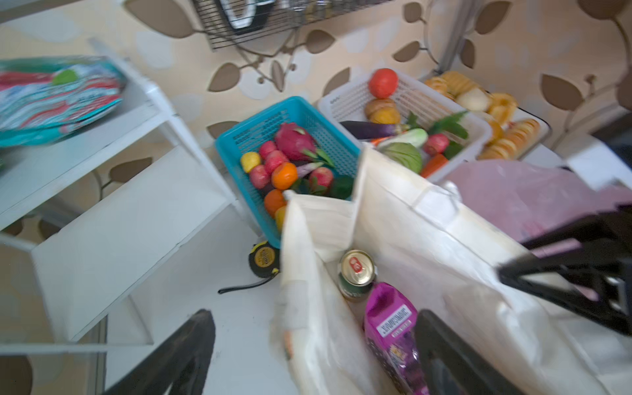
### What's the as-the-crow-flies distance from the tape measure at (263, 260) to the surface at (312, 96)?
~449mm

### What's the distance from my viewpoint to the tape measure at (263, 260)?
~456mm

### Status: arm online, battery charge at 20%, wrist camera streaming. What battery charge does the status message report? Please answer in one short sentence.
The reported battery charge is 20%.

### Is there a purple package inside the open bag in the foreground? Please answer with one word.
Yes

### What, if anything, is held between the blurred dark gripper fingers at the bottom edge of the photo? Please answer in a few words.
Nothing; the fingers are apart.

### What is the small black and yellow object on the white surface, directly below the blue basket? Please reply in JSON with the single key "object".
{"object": "tape measure"}

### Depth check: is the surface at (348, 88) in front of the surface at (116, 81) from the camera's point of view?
No

